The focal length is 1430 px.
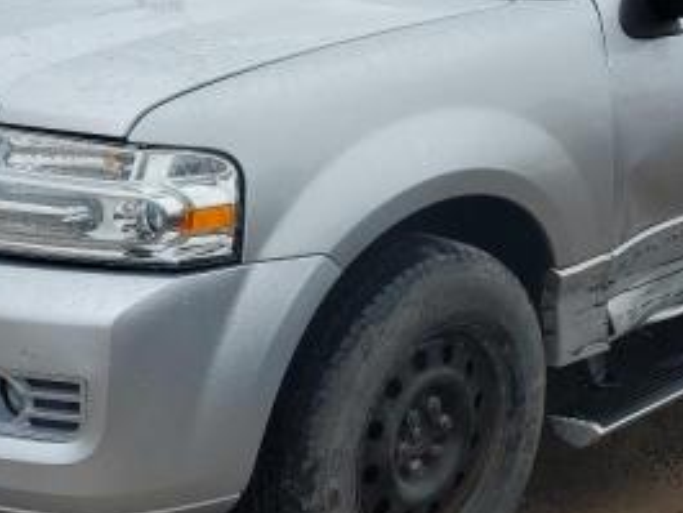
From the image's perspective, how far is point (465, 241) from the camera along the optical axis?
3313 mm

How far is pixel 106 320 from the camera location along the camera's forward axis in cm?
251

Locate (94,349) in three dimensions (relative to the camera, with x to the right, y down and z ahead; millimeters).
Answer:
(-430, 160, 2518)

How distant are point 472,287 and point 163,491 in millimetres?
816

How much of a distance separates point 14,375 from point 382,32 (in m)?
1.06

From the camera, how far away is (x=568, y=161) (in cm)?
328

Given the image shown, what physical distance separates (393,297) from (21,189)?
30.6 inches

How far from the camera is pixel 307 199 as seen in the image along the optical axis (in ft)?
8.93

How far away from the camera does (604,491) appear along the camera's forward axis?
13.2ft

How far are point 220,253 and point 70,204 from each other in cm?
28

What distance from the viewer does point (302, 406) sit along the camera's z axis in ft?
9.29

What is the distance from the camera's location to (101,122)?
8.45 feet

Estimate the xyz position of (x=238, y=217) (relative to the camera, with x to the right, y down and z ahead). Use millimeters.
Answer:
(-189, -72, 2629)

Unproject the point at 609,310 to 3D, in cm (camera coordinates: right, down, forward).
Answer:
(67, 13, 357)

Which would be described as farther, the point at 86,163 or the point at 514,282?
the point at 514,282

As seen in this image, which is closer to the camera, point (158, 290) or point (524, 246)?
point (158, 290)

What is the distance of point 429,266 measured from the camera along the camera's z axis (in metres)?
2.99

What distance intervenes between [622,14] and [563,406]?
1012 millimetres

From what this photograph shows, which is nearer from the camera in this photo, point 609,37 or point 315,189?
point 315,189

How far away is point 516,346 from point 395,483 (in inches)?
16.7

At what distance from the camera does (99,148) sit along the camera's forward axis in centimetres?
258
